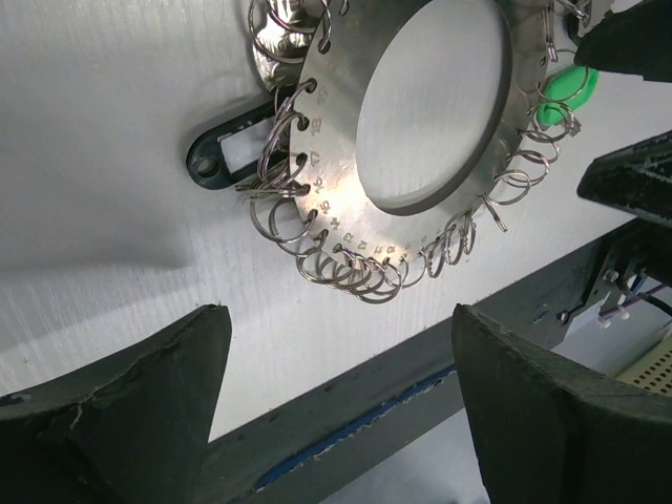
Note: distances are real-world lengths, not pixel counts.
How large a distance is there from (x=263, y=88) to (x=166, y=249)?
0.062 metres

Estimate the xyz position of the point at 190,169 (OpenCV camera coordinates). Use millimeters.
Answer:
(-45, -25, 140)

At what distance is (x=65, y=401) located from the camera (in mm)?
70

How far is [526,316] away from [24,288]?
341 mm

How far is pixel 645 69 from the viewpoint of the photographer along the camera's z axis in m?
0.184

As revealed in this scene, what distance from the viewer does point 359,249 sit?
0.198 meters

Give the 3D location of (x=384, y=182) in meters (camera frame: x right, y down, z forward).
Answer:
(0.021, -0.030, 0.198)

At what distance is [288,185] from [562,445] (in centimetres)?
11.5

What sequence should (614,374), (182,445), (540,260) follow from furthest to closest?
1. (614,374)
2. (540,260)
3. (182,445)

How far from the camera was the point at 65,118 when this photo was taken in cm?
12.0

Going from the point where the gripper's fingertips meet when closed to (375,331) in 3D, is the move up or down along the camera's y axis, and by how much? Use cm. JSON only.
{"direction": "down", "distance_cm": 2.4}

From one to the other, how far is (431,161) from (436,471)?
33.8cm

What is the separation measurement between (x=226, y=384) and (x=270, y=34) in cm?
14.4

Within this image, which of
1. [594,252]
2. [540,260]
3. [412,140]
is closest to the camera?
[412,140]

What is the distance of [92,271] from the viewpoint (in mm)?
143

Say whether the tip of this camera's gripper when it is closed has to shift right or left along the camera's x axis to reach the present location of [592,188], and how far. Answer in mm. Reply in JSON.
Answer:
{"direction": "right", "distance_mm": 76}

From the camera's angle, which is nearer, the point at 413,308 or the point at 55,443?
the point at 55,443

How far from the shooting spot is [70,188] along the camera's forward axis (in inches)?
5.04

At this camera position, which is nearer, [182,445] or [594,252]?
[182,445]

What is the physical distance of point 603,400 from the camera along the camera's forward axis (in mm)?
70

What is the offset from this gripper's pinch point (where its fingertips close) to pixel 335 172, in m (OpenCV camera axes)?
(-0.001, -0.049, 0.018)

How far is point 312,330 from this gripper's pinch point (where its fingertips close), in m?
0.073

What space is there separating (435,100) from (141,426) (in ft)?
0.537

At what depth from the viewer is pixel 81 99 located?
119 mm

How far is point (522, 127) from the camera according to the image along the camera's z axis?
9.13 inches

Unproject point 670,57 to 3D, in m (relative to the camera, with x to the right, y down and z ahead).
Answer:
(0.134, -0.078, 0.179)

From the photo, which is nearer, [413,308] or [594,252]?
[413,308]
